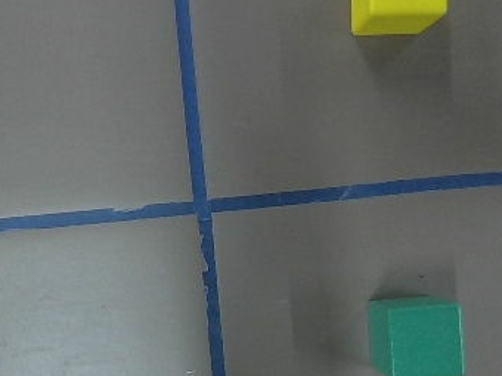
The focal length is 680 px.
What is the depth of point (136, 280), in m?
0.490
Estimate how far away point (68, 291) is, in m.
0.489
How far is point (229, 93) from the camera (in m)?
0.481
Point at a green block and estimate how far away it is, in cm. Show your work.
Location: (415, 333)
Edges: (371, 341), (462, 335)
Size in pixels = sqrt((462 - 371)**2 + (341 - 335)**2) = 91 px
Actual size ~ 6.0 cm
Distance = focal length * actual size / size in pixels = 680 * 6.0 / 91 = 44.8 cm
